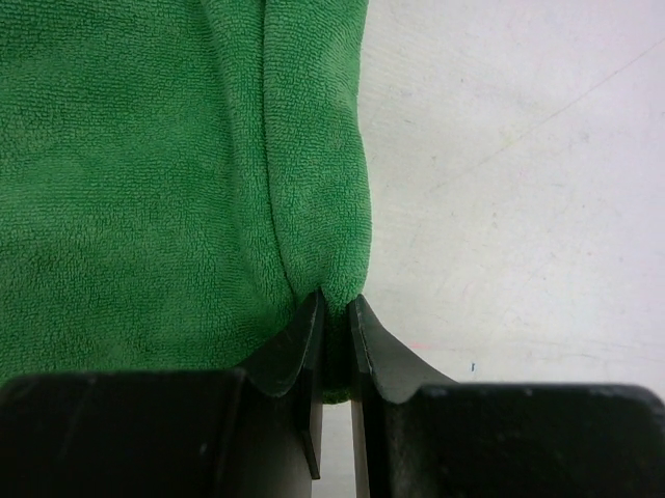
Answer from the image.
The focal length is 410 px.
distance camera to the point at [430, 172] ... 0.194 metres.
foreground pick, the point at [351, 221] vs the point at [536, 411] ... The point at [536, 411].
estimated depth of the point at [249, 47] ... 0.137 metres.
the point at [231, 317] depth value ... 0.145 metres.
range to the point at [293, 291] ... 0.144 metres.
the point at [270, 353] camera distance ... 0.090 metres.
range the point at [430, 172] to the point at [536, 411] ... 0.172 metres.
